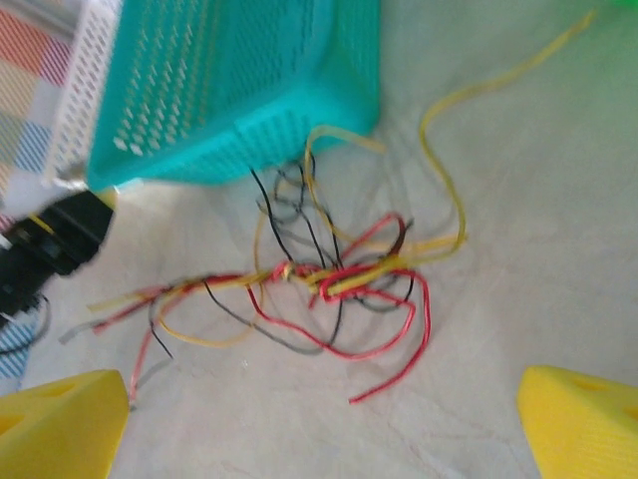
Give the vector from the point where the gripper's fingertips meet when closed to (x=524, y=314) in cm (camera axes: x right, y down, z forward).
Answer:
(10.2, 0.1, 9.9)

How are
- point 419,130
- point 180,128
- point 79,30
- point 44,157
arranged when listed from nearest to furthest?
point 419,130 < point 180,128 < point 79,30 < point 44,157

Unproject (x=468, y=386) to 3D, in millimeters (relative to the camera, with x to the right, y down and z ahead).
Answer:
(79, 75, 201)

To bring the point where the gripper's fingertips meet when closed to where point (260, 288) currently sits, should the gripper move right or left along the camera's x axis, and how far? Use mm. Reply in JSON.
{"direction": "left", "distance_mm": 44}

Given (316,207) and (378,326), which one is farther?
(316,207)

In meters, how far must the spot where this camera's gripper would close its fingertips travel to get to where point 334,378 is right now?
0.168

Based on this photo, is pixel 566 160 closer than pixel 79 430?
No

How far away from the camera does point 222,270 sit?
0.351 metres

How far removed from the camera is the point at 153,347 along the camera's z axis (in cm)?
39.6

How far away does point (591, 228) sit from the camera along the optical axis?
182mm

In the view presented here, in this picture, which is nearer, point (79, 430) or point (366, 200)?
point (79, 430)

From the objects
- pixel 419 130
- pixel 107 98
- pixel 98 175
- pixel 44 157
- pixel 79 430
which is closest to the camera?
pixel 79 430

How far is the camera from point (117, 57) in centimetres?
35.6

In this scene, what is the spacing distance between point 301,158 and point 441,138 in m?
0.114

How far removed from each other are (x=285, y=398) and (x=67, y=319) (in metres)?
0.433

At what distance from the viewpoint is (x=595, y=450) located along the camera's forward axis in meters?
0.069

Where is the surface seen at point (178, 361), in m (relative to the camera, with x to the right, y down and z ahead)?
(-0.126, 0.112, 0.362)

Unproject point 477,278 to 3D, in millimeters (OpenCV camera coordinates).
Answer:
(87, 20, 210)

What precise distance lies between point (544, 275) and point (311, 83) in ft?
0.475

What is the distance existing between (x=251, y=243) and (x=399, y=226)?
138 mm

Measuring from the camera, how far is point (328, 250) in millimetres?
279

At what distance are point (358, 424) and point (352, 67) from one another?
0.208m

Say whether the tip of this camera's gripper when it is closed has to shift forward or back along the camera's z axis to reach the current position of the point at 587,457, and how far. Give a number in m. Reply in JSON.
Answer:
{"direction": "back", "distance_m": 0.022}

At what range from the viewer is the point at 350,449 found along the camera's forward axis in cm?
23.4

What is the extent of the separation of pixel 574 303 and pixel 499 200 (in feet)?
0.209

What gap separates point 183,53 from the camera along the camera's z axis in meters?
0.399

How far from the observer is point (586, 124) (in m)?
0.193
